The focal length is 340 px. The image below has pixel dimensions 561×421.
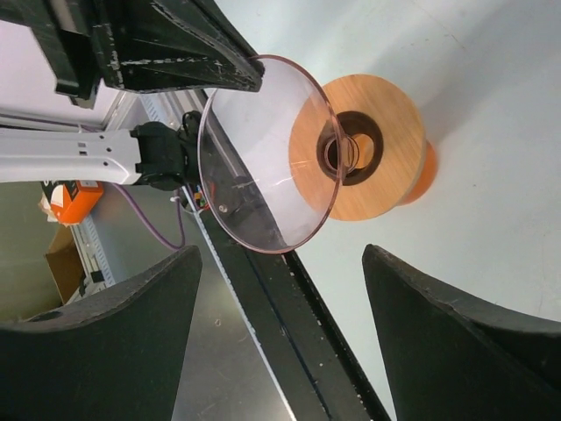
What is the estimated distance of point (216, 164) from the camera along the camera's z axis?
9.76 inches

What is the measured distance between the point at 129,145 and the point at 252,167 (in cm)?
26.1

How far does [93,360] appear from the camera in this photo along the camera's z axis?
0.066 meters

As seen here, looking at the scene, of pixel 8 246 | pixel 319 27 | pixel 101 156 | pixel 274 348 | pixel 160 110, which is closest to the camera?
pixel 101 156

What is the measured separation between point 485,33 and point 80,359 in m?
0.422

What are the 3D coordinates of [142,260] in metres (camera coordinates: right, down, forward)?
(-0.303, 0.103, 0.729)

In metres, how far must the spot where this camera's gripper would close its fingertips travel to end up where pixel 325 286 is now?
0.332

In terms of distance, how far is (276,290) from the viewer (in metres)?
0.512

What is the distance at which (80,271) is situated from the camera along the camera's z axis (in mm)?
1307

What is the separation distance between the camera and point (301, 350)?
49.1 cm

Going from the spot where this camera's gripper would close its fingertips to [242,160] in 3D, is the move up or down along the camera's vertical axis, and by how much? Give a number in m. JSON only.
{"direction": "up", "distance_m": 0.056}

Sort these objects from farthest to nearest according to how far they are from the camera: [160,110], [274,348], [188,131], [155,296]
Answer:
1. [160,110]
2. [188,131]
3. [274,348]
4. [155,296]

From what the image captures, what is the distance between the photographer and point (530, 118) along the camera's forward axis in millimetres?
323

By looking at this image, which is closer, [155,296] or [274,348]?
[155,296]

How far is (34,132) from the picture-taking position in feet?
1.254

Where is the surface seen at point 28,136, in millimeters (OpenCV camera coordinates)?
(-284, -84, 376)

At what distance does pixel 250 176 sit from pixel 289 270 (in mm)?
266

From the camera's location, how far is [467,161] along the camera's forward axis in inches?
14.03

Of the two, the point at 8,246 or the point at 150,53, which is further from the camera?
the point at 8,246

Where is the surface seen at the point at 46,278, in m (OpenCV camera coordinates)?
(-1.197, 0.331, 1.703)

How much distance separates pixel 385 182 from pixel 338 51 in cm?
25.1

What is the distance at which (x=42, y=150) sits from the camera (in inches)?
14.97

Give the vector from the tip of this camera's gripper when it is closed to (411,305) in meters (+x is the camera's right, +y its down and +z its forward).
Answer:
(0.036, 0.009, -0.055)

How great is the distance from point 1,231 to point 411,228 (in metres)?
1.599

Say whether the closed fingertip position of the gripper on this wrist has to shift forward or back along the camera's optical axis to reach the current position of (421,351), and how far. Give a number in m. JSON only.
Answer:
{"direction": "back", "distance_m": 0.062}

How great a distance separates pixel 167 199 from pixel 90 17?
21.34 inches

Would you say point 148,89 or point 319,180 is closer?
point 148,89
